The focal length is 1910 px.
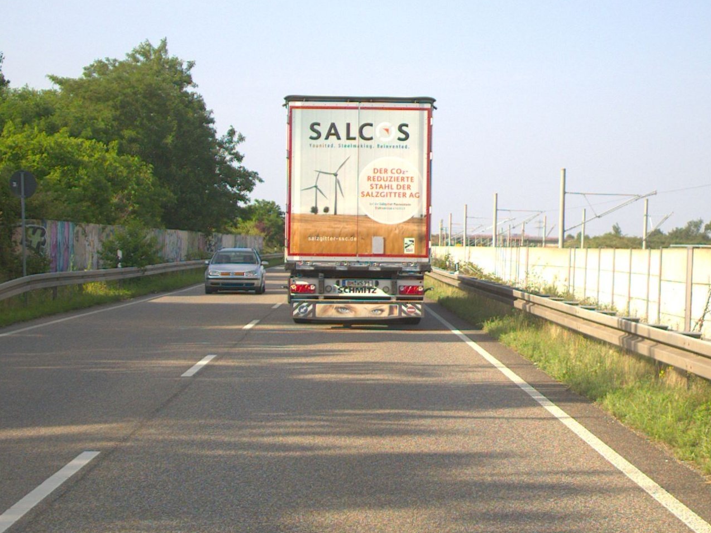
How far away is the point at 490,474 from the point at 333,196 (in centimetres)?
1983

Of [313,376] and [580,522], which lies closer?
[580,522]

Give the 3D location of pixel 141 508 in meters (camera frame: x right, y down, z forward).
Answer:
(-1.22, 1.37, 10.92)

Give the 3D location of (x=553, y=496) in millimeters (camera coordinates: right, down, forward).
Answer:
(1213, 1399, 11679)

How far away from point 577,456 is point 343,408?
13.3 feet

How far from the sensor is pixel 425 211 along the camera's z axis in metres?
32.4

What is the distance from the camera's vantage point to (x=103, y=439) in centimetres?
1469

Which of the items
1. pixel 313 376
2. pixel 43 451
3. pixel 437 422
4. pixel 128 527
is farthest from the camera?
pixel 313 376

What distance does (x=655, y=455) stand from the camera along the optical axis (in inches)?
545

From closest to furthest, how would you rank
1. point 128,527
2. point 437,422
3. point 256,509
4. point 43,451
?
point 128,527 → point 256,509 → point 43,451 → point 437,422

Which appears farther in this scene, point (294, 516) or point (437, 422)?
point (437, 422)

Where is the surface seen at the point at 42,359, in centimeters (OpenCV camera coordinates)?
(-395, 116, 2422)

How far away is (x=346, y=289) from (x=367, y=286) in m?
5.05

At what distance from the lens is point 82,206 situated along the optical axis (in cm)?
5829

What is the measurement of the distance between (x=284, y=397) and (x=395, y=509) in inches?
309

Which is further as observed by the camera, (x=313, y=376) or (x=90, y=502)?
(x=313, y=376)

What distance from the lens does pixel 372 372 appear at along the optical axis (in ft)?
73.6

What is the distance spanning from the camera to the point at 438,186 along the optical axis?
106 feet

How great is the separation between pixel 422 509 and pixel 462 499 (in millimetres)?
566

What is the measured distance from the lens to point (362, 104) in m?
32.4

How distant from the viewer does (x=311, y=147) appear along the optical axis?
32372 millimetres

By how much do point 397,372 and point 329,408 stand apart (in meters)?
4.92

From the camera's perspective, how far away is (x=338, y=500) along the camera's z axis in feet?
37.4
